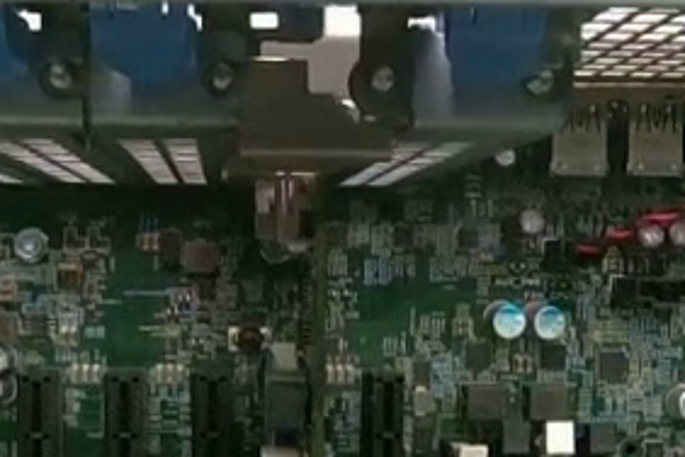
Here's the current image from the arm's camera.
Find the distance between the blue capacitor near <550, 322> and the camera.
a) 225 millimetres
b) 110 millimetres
a
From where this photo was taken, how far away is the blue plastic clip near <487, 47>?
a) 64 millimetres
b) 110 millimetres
b
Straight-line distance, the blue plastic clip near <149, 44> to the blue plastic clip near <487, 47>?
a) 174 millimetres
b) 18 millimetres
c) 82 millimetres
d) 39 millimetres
d
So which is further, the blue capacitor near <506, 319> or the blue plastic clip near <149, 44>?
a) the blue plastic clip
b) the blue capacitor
b
